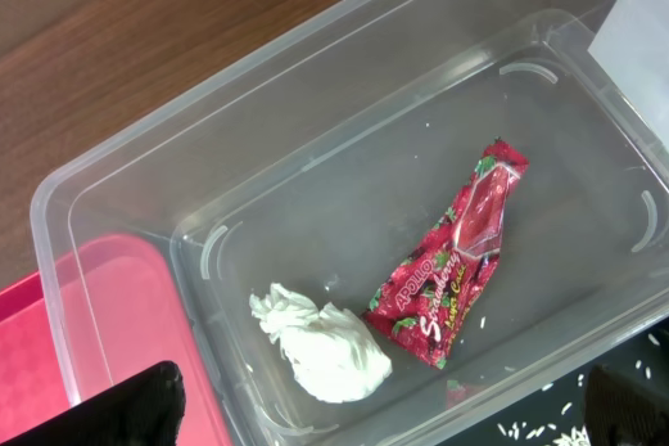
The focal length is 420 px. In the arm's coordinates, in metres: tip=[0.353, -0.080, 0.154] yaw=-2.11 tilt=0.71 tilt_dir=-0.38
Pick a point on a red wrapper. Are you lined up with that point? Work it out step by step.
Red wrapper: pixel (421, 302)
Spot straight below the gripper: (419, 359)
Error right in the picture: about 0.002 m
Error up in the picture: about 0.032 m
Picture right, in the arm's axes = (cos(yaw), sin(yaw)) = (cos(-2.11), sin(-2.11)) = (-0.513, -0.858)
Picture up, in the arm's axes = (-sin(yaw), cos(yaw)) = (0.858, -0.513)
Move = error right * picture right + error up * picture up = 0.002 * (-0.513, -0.858) + 0.032 * (0.858, -0.513) = (0.026, -0.018) m
Target = tip + move = (0.353, -0.080) + (0.026, -0.018) = (0.379, -0.098) m
Distance to move = sqrt(0.026^2 + (-0.018)^2) = 0.032 m
Lined up (within 0.02 m)? 0.032 >= 0.02, so no
